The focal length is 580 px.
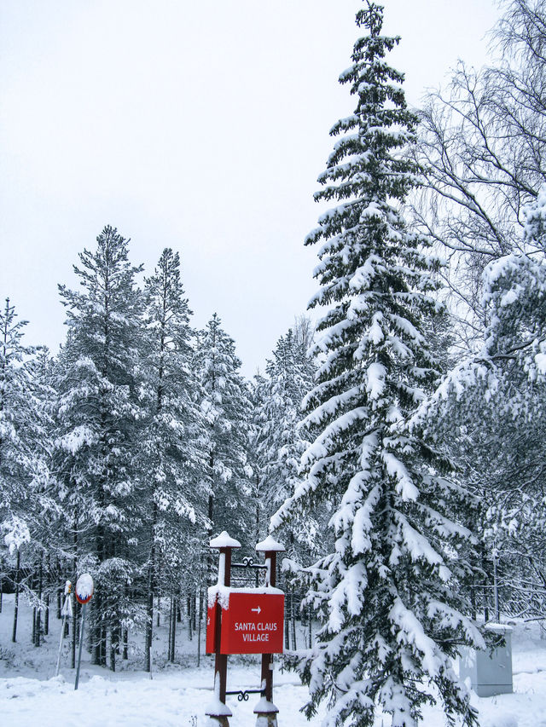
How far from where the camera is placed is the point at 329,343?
1055 cm

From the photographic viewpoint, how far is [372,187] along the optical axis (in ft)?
36.3

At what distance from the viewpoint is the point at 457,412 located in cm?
736

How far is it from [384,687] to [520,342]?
5578 millimetres

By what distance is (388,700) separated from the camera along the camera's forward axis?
28.4 feet

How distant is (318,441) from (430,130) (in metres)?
5.74

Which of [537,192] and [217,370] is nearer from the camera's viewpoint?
[537,192]

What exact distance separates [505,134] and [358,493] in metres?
6.30

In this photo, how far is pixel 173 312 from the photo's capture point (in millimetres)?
25078

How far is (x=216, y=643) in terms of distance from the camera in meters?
9.75

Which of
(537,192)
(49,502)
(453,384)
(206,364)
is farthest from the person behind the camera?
(206,364)

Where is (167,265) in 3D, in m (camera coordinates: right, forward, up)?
(-4.67, 25.80, 4.35)

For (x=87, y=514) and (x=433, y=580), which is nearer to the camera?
(x=433, y=580)

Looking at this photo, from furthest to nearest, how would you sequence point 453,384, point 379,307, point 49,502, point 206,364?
1. point 206,364
2. point 49,502
3. point 379,307
4. point 453,384

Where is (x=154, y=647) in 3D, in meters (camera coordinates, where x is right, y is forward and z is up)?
(-6.53, 32.16, -15.71)

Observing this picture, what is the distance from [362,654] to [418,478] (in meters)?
2.99

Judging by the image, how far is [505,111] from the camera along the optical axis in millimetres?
9039

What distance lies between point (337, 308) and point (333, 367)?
1.15m

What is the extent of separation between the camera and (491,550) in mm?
10523

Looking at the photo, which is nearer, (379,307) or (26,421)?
(379,307)

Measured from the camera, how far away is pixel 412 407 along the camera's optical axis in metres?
10.4

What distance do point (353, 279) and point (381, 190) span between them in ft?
7.65

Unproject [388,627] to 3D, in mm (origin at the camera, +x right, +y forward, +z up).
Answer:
(1886, 9484, -4314)
